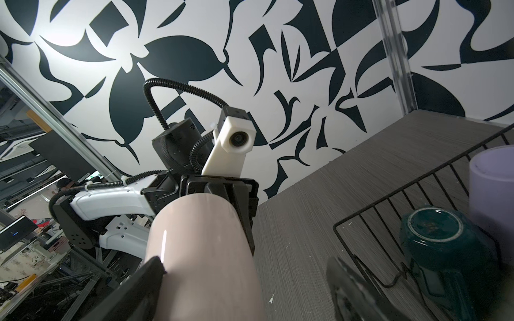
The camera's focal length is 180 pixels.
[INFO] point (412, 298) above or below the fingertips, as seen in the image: below
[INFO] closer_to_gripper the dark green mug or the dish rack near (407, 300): dark green mug
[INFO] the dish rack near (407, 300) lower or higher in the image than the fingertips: lower
